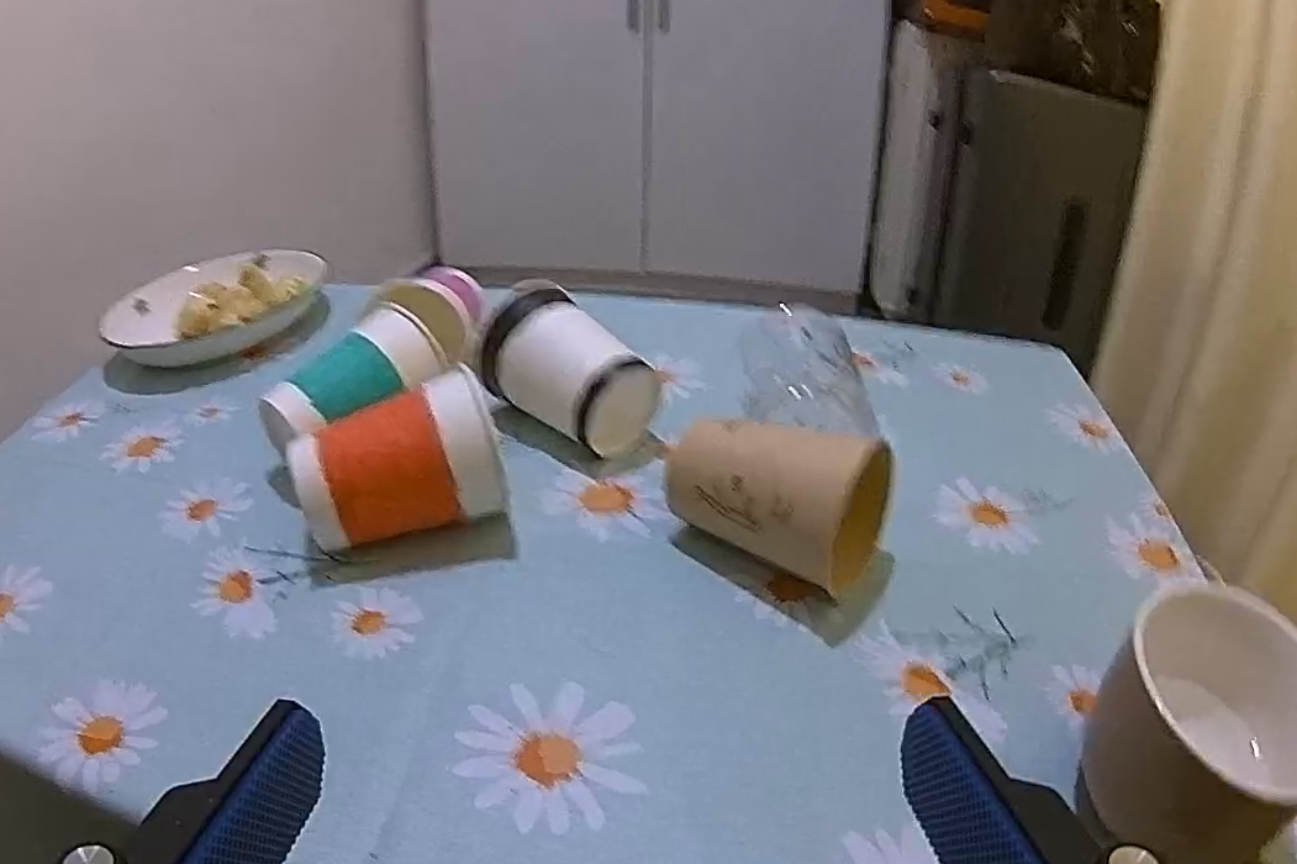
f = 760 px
1. need width of the beige cup seen at (790,495)
A) 5.7cm
B) 12.4cm
A) 5.7cm
2. Compute the norm of the vector from the beige cup seen at (790,495) to the orange-sleeved cup seen at (414,462).
A) 11.0cm
B) 22.8cm
C) 15.9cm
D) 7.7cm
C) 15.9cm
3. What's the minimum gripper opening that fits around the orange-sleeved cup seen at (414,462)?
A) 3.0cm
B) 23.8cm
C) 11.9cm
D) 5.9cm
D) 5.9cm
4. From where this photo was taken, how far away is the orange-sleeved cup seen at (414,462)?
A) 53.7cm
B) 90.0cm
C) 32.0cm
D) 19.1cm
C) 32.0cm
